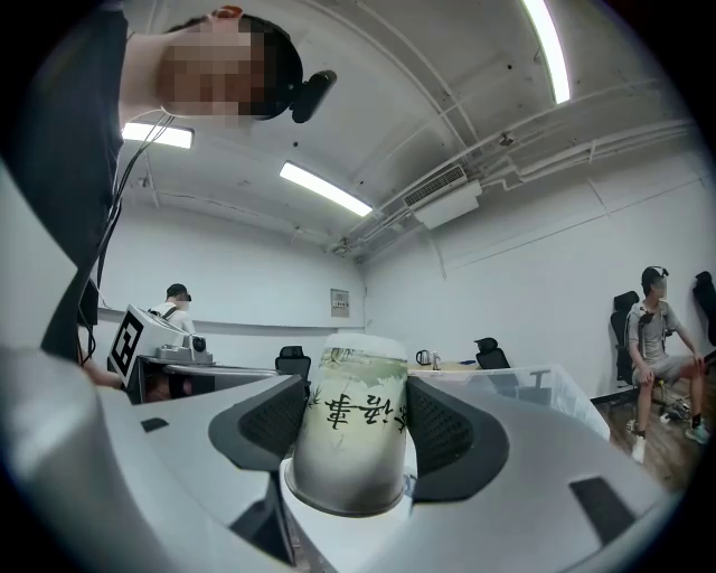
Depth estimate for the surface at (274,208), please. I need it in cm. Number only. 234.0
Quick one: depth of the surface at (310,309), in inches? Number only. 111.0
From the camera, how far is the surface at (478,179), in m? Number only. 1.583
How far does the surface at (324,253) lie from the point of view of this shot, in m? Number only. 3.324
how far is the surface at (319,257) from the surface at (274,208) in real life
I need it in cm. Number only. 121.4
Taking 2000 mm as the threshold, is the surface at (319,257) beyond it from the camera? yes
